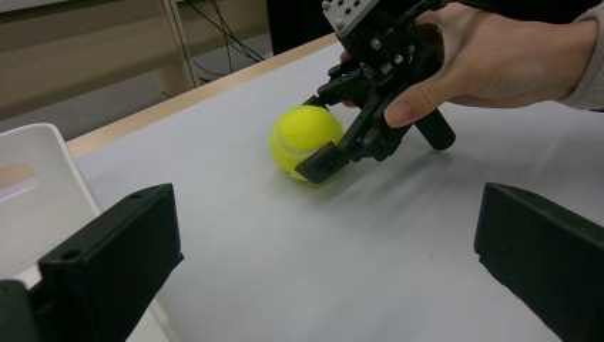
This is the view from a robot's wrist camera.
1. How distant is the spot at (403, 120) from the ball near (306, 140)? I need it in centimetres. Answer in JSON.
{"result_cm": 7.7}
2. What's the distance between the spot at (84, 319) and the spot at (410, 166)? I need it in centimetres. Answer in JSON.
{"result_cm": 28.6}
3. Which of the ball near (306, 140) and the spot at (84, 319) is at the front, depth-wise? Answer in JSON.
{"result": "spot at (84, 319)"}
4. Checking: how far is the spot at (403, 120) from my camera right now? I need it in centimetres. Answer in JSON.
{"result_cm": 20.7}
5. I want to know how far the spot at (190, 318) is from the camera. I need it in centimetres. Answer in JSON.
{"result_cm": 19.6}
